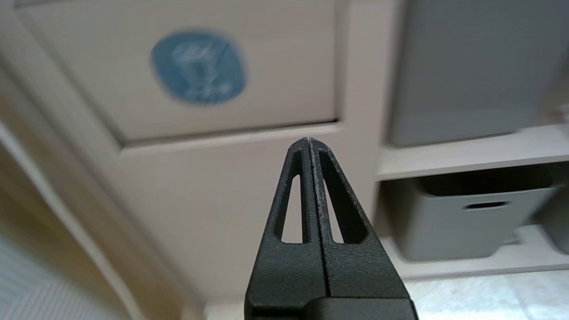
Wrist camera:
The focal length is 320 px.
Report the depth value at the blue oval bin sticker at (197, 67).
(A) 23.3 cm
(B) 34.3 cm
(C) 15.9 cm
B
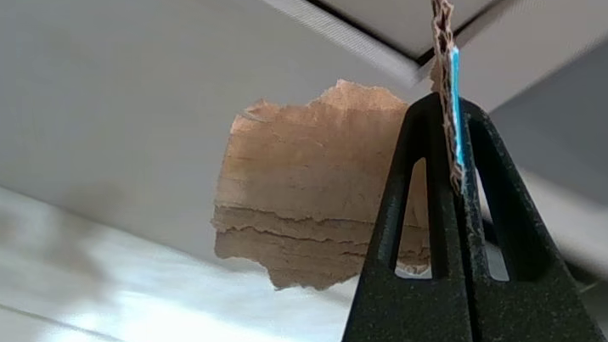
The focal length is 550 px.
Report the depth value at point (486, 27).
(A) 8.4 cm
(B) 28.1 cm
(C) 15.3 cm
B
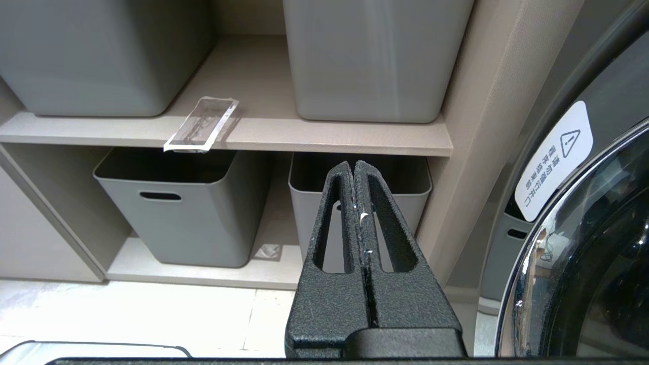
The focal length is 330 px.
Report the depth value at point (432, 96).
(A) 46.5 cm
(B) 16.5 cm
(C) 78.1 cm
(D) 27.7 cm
A
